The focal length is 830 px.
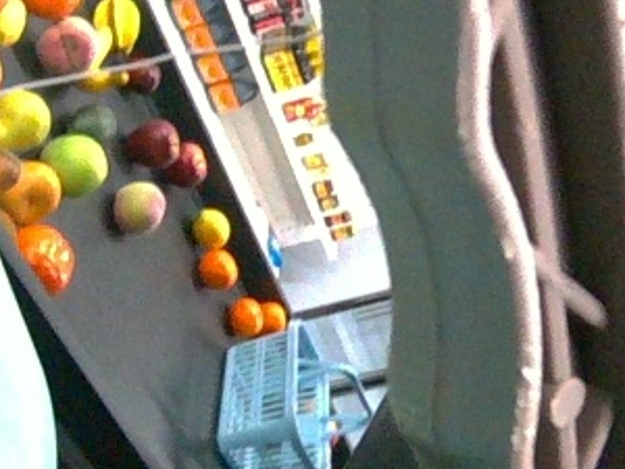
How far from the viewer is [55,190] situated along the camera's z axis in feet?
3.429

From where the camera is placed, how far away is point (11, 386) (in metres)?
0.252

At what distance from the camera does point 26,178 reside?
3.274ft

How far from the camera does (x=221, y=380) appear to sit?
5.485ft

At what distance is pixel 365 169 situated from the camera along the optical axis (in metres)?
0.063

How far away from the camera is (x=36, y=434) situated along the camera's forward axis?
0.813ft
